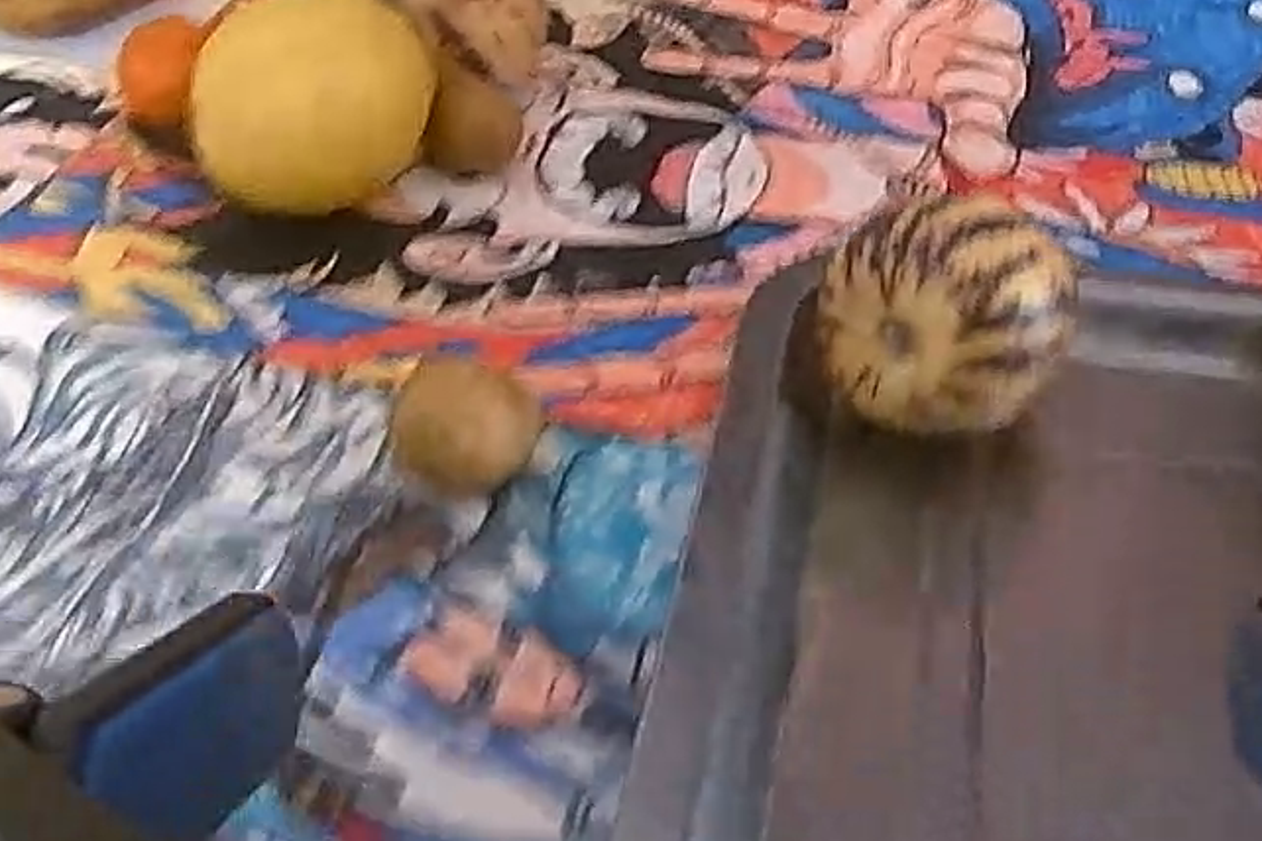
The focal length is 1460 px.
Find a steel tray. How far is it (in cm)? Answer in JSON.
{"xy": [1145, 661], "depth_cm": 24.8}
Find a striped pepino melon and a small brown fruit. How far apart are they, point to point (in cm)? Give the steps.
Striped pepino melon: pixel (948, 317), depth: about 27.3 cm
Small brown fruit: pixel (464, 425), depth: about 26.0 cm
Offset in the image plane: about 9.1 cm
Depth offset = 27.3 - 26.0 = 1.3 cm
Straight-line distance = sqrt(offset in the image plane^2 + depth offset^2) = sqrt(9.1^2 + 1.3^2) = 9.2 cm
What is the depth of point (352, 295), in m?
0.32
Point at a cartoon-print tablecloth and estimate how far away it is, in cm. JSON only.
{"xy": [0, 307], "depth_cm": 28.7}
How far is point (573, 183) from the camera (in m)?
0.38
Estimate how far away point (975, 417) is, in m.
0.28
